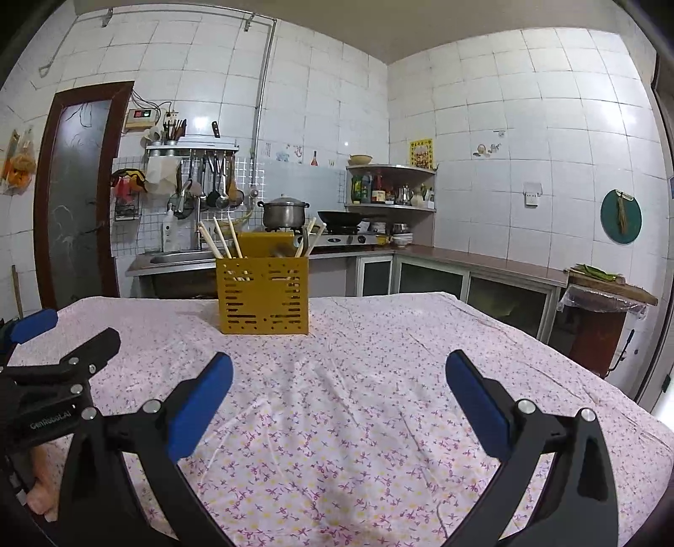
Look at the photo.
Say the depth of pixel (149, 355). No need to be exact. 29 centimetres.
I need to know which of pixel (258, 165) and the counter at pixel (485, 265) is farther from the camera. Pixel (258, 165).
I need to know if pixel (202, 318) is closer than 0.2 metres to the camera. No.
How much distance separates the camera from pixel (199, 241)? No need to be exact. 133 centimetres.
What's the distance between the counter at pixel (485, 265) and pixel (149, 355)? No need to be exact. 143 centimetres.
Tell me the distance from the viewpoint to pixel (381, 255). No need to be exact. 162 centimetres.
